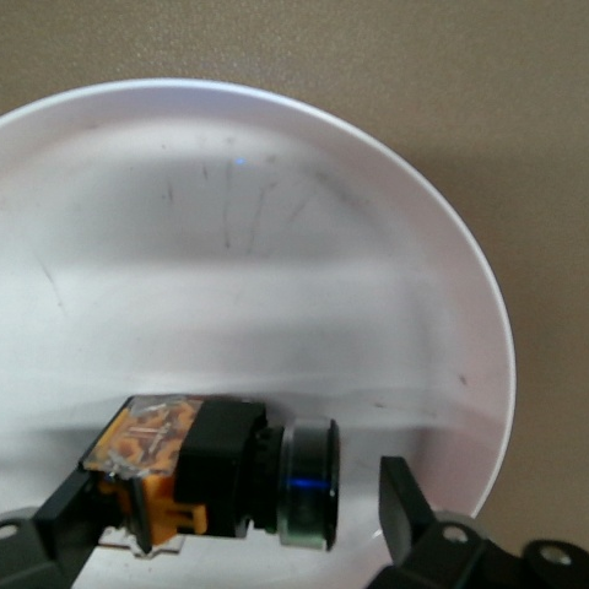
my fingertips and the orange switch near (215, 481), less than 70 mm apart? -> yes
